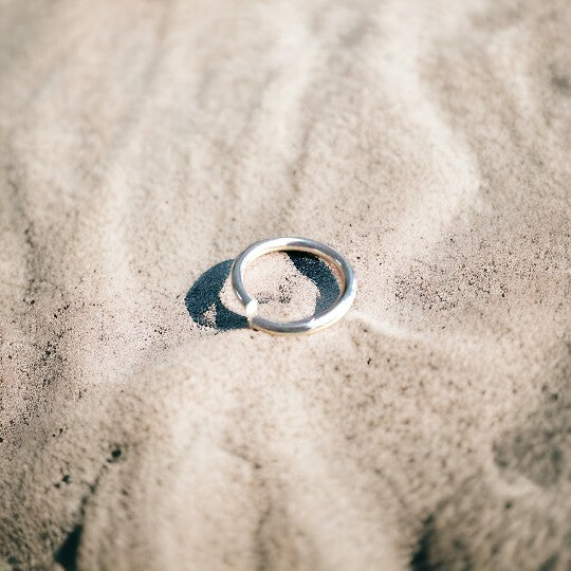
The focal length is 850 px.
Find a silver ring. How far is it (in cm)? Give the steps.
Pixel: (300, 324)
Endpoints: (232, 277), (354, 294)
Size in the image = sqrt((354 - 232)^2 + (294 - 277)^2) = 123 px
Real size ≈ 2.1 cm
Depth = focal length * real size / size in the image = 850 * 2.1 / 123 = 14.5 cm
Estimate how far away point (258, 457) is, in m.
0.130
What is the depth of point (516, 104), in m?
0.175
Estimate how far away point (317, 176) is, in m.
0.166
